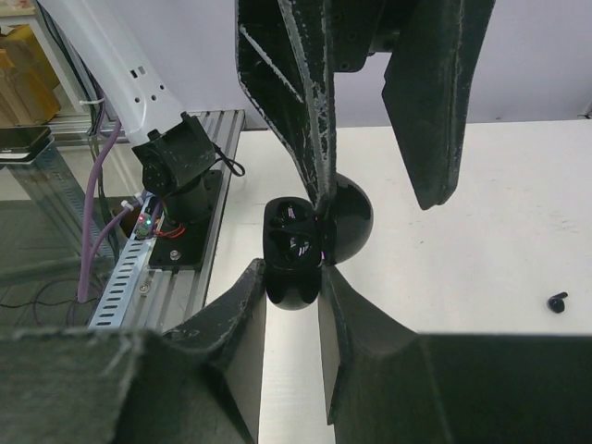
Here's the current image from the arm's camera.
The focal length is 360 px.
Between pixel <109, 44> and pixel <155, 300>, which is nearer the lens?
pixel <109, 44>
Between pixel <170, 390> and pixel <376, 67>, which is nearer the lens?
pixel <170, 390>
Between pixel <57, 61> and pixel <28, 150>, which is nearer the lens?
pixel <28, 150>
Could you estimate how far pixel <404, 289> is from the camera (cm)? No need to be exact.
42
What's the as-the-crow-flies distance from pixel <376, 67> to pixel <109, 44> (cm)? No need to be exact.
49
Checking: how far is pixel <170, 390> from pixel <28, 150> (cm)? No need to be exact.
44
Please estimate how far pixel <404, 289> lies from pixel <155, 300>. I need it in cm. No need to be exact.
30
